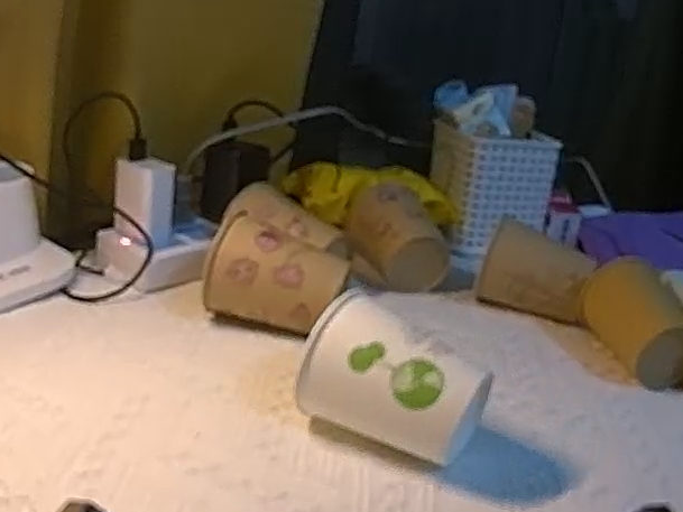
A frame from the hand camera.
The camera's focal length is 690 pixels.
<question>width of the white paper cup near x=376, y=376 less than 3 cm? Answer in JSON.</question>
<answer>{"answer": false}</answer>
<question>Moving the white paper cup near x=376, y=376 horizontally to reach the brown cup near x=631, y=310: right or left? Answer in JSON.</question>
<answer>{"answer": "right"}</answer>
